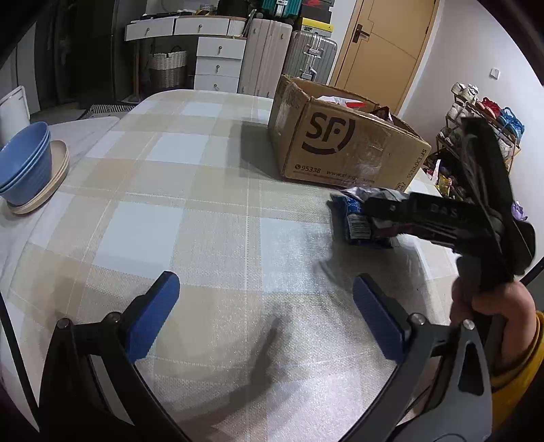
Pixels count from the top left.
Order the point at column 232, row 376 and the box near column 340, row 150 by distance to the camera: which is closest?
point at column 232, row 376
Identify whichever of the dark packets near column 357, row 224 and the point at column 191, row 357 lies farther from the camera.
dark packets near column 357, row 224
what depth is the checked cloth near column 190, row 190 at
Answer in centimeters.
19.9
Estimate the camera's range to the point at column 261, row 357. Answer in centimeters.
11.2
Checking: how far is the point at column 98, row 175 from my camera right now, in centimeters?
18.5
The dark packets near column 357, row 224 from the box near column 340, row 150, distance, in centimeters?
8.7
